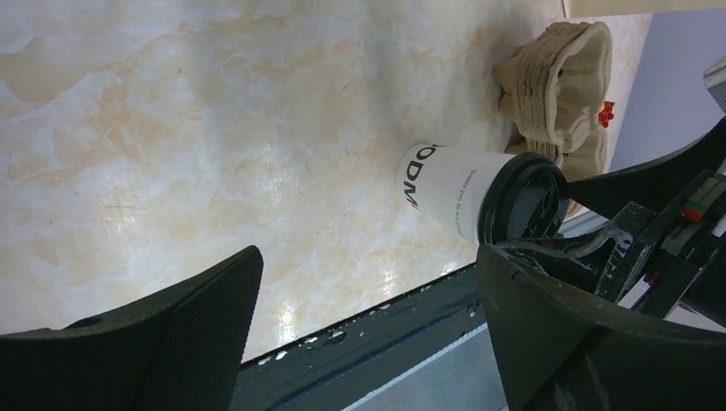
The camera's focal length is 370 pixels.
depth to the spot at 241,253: 13.1cm.
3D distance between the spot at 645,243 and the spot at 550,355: 9.7cm.
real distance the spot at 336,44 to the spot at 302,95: 4.7cm.
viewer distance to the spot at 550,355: 8.8cm.
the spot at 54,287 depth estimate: 22.3cm.
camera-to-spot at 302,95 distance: 28.0cm.
